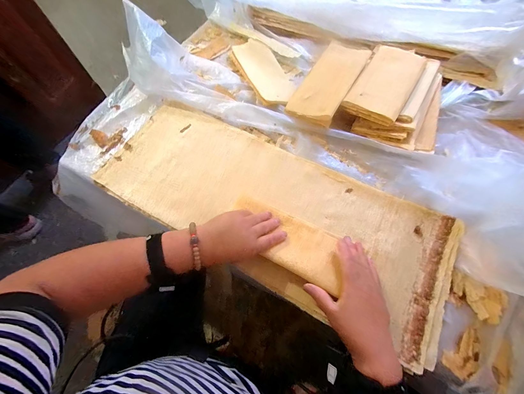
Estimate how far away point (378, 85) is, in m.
0.539
